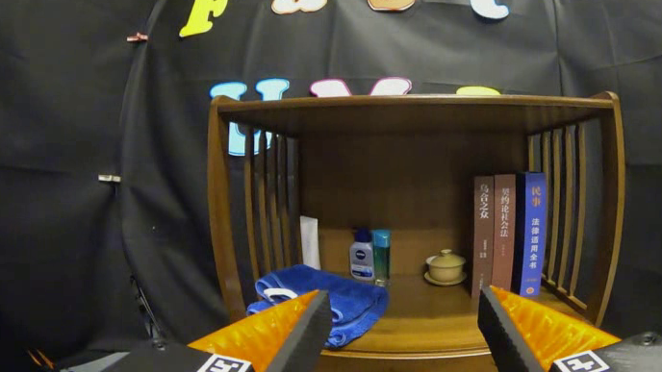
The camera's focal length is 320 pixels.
depth of the blue towel at 357,307
17.5 inches
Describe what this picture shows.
A wooden shelf holding a folded blue towel, two bottles, a lidded cup and some books stands before a dark cloth backdrop with colorful letters, with gripper fingers in the foreground.
Compute the depth of the spot at 619,26 in camera coordinates.
23.6 inches
Find the depth of the bottle at 362,255.
26.1 inches
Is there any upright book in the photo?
Yes, there is.
Work out how far the point at 428,322 is from the camera's viewpoint.
17.7 inches
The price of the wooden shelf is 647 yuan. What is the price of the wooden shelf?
The wooden shelf costs 647 yuan.
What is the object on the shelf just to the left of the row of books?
It is a small lidded cup on a saucer.
